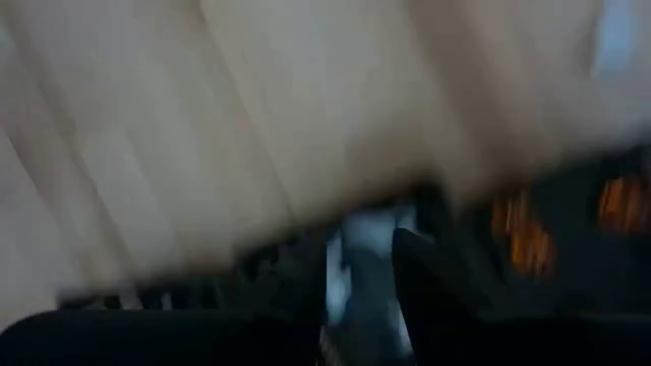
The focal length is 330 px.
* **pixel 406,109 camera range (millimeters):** 194
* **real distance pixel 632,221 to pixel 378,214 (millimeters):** 134
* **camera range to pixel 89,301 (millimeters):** 262
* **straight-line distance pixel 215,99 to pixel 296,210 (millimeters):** 90
